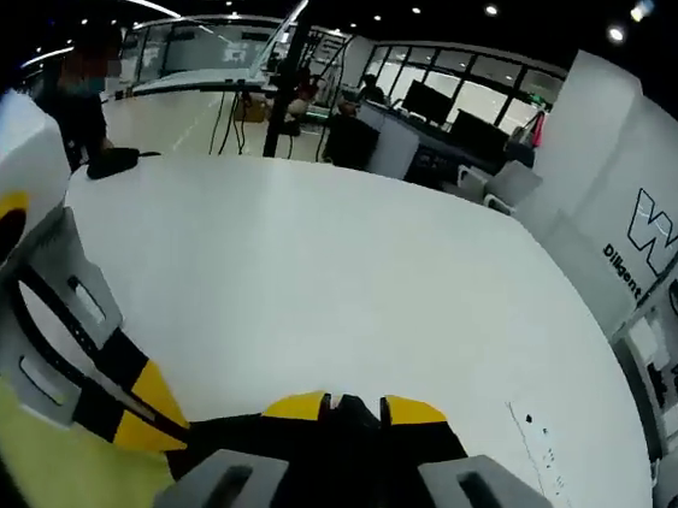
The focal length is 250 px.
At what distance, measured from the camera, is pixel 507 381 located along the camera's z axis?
197mm

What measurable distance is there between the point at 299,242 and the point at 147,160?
32.0 cm

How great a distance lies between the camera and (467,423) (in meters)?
0.153

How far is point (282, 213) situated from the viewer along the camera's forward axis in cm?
29.2

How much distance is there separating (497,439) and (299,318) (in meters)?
0.207

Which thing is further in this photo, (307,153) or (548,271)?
(307,153)

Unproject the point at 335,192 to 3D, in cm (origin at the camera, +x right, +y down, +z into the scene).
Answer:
(-0.6, -9.4, 37.8)

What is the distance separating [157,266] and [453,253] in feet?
1.224

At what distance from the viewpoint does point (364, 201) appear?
0.383 metres

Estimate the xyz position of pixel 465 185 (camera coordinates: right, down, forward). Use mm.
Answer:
(1037, -589, 1876)

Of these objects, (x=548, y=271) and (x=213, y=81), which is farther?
(x=548, y=271)

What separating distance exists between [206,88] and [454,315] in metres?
0.552

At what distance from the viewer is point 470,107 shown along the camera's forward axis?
9.752 ft

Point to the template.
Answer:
(34, 485)

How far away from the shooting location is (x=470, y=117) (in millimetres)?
2750

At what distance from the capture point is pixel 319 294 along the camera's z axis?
0.710ft

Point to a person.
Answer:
[77,110]

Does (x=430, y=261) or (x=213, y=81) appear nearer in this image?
(x=430, y=261)

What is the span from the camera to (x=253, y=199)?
29.9 cm
